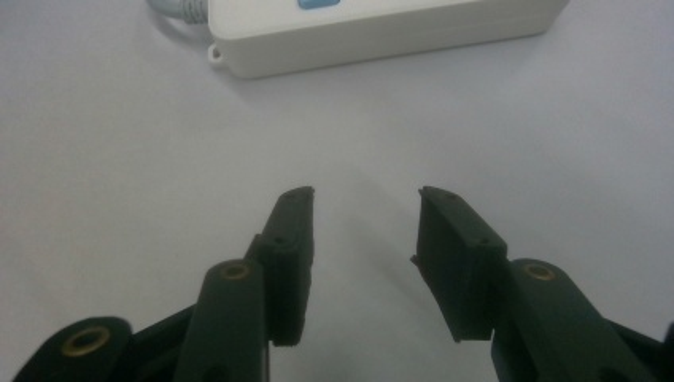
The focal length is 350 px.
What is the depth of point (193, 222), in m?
0.15
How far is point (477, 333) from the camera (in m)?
0.07
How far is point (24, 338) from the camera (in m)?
0.14
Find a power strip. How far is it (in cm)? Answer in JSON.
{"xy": [277, 35], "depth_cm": 14.8}
